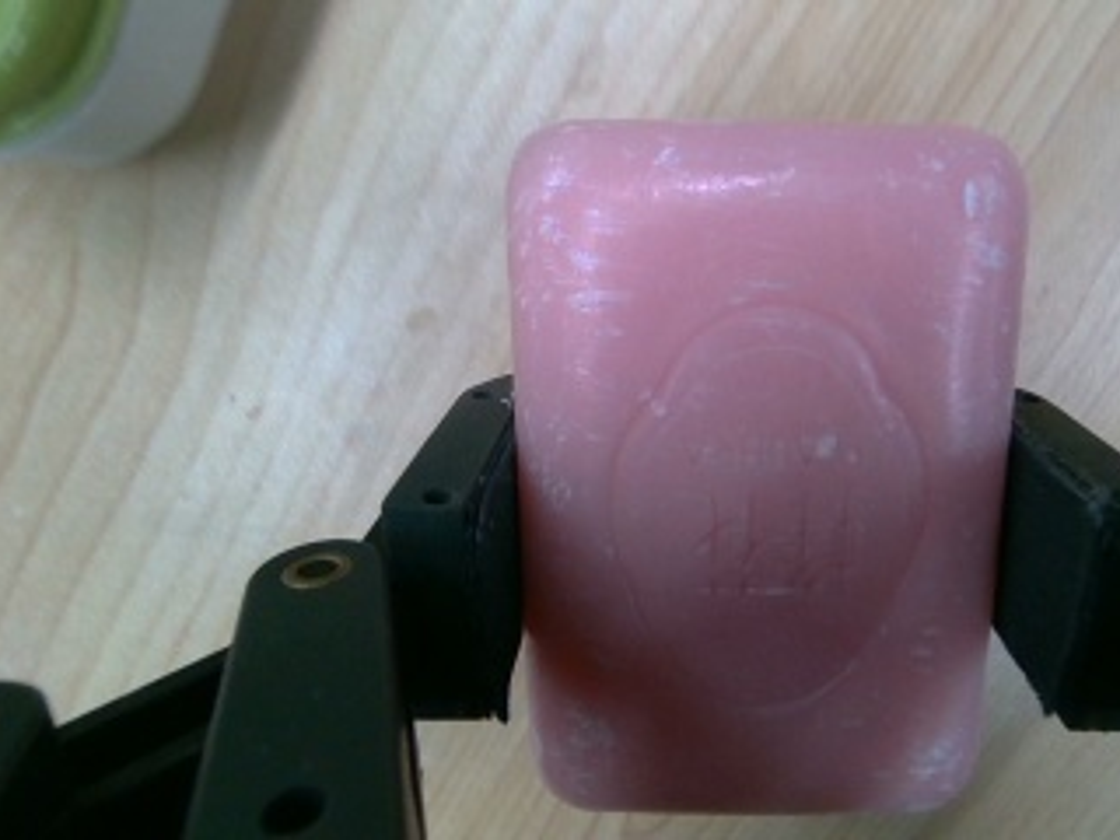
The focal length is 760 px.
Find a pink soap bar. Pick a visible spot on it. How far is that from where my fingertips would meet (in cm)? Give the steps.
Where the fingertips would meet: at (736, 433), depth ≈ 11.2 cm
Pink soap bar: at (768, 271), depth ≈ 6.3 cm
Forward = object depth - fingertip depth = 6.3 - 11.2 = -4.9 cm
Right of the fingertips ≈ -0.2 cm
Down from the fingertips ≈ -1.4 cm
Total distance = √(forward² + right² + down²) = √((-4.9)² + (-0.2)² + (-1.4)²) = 5.1 cm
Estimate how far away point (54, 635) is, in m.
0.134
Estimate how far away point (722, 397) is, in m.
0.065
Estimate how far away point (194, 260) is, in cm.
11.8
